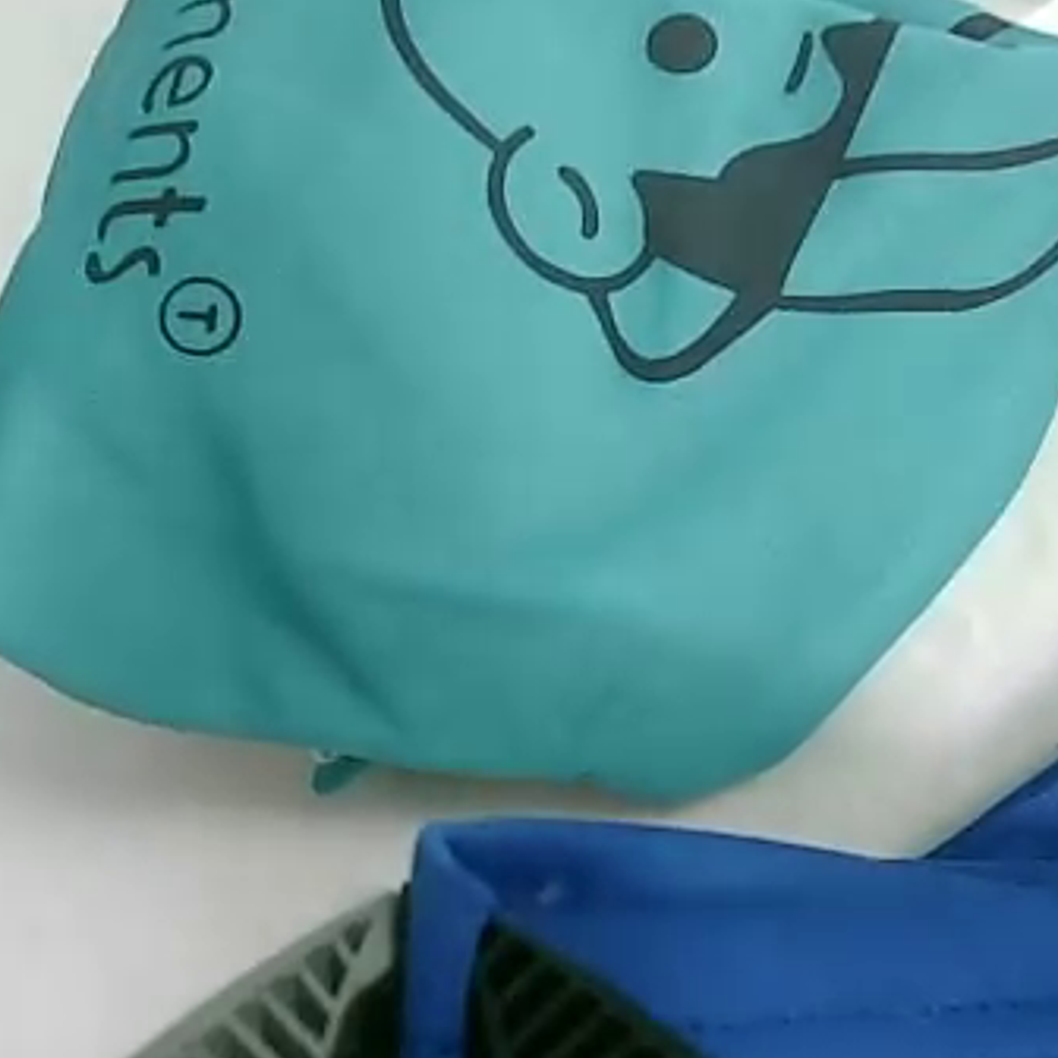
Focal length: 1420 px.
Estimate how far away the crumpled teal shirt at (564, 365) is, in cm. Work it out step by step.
Real size ~ 16.0 cm
Endpoints: (52, 169), (991, 528)
Apparent size = sqrt((991 - 52)**2 + (528 - 169)**2) = 1005 px
Distance = focal length * real size / apparent size = 1420 * 16.0 / 1005 = 22.6 cm
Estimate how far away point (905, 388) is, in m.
0.21
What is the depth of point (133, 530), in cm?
21.3
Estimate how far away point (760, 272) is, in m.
0.21
